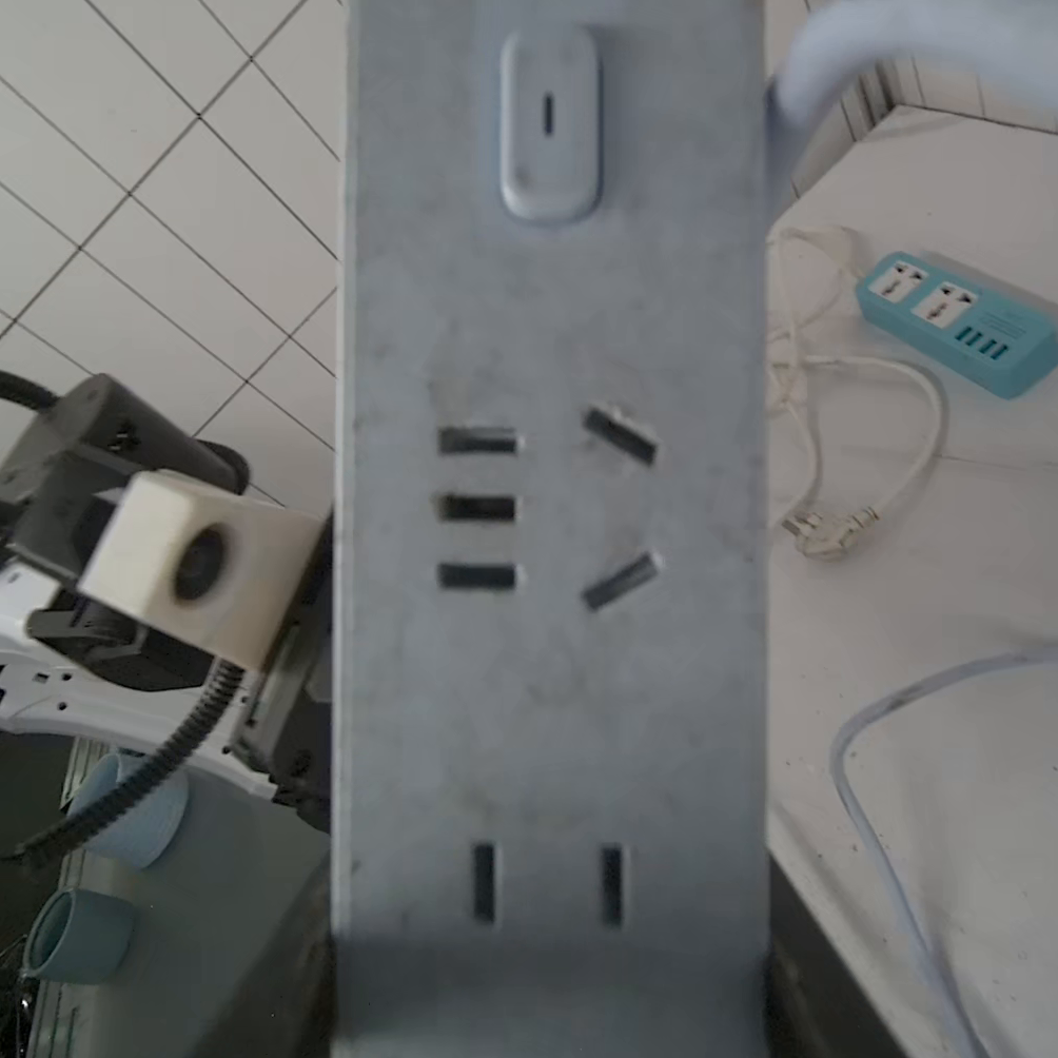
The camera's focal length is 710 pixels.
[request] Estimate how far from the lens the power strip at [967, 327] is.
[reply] Around 514 millimeters.
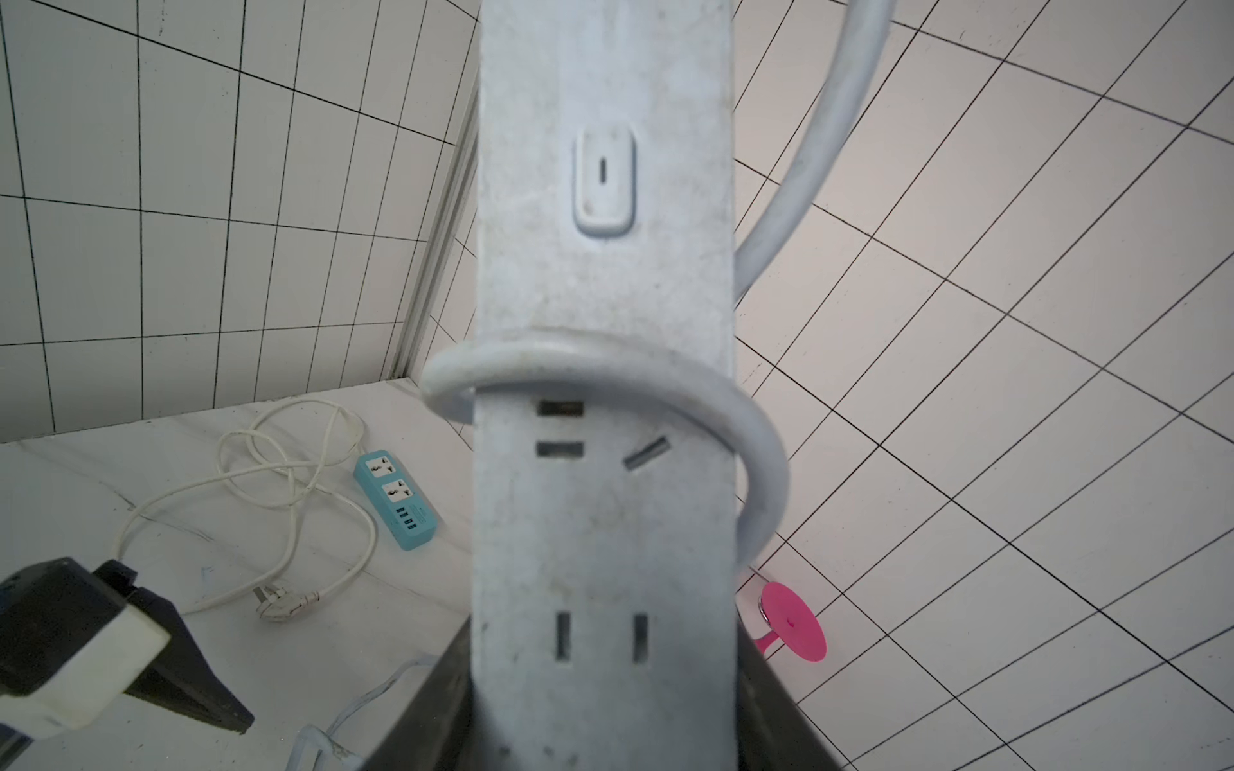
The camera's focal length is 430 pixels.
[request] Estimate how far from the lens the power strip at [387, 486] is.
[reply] Around 644 millimeters.
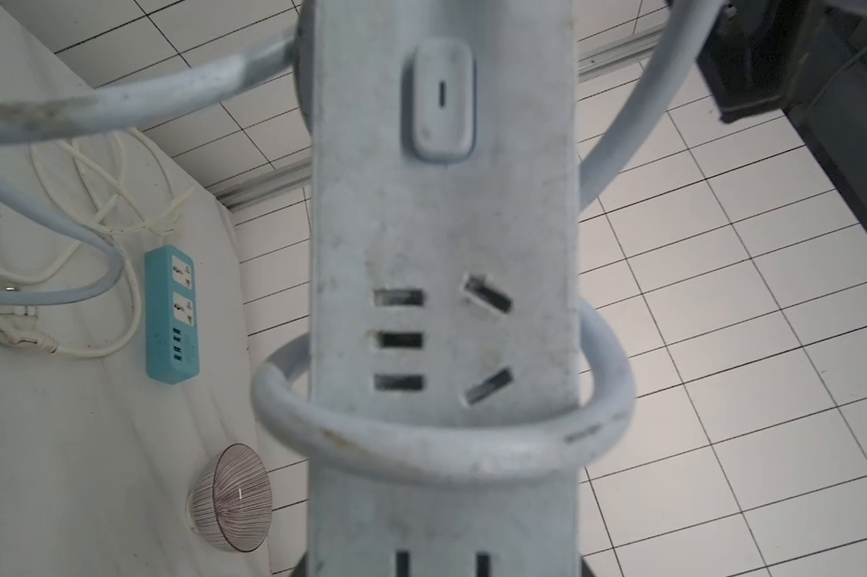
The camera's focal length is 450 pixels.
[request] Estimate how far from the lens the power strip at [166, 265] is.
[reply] Around 545 millimeters.
